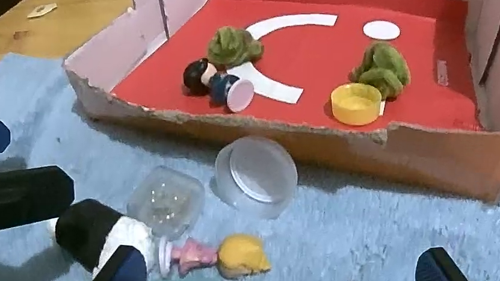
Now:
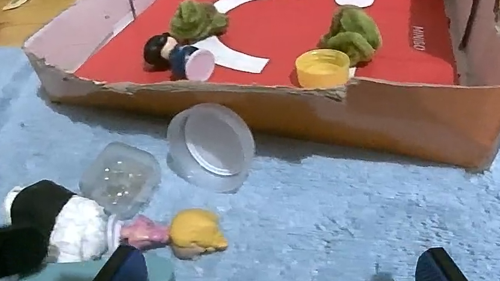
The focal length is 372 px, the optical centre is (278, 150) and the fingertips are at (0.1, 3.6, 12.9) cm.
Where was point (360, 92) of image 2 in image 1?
[396, 135]
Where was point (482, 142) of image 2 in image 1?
out of view
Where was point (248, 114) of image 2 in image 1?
[291, 147]
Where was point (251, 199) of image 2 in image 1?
[291, 225]
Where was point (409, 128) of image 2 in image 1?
[435, 165]
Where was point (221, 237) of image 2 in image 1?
[266, 260]
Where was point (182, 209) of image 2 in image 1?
[229, 234]
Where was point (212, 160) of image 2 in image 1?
[255, 188]
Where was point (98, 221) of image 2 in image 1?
[148, 242]
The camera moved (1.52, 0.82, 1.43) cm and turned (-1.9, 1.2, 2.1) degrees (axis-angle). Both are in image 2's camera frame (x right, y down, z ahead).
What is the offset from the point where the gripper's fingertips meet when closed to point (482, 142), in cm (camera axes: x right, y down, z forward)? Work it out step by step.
Match in image 1: out of view, so can't triangulate
Depth ≈ 14.5 cm
Right of the camera ≈ 8.9 cm
Down from the camera ≈ -0.4 cm
Offset = (right, down, depth) − fingertips = (8.9, -0.4, 14.5) − (0.1, 3.6, 12.9) = (8.8, -4.0, 1.6) cm
Between the fingers? no
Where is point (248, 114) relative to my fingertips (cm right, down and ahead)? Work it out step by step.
Match in image 1: (291, 147)
Lens distortion: small
Without the rotation = (291, 147) rotated by (1.9, -1.2, -2.1) degrees = (283, 134)
Shift in x = 283 − 248 = 35 px
Pixels from centre = 283 − 278 = 5 px
Depth = (focal length × move right − pixels from centre × move ahead) ÷ shift = (372 × 1.52 − 5 × 1.43) ÷ 35 = (565.44 − 7.15) ÷ 35 = 558.29 ÷ 35 = 16.0 cm
Right of the camera = (x − centre x) × depth ÷ focal length = (248 − 278) × 16.0 ÷ 372 = -1.3 cm
Down from the camera = (y − centre y) × depth ÷ focal length = (114 − 150) × 16.0 ÷ 372 = -1.5 cm
Offset = (right, down, depth) − fingertips = (-1.3, -1.5, 16.0) − (0.1, 3.6, 12.9) = (-1.4, -5.1, 3.1) cm
Between the fingers? no
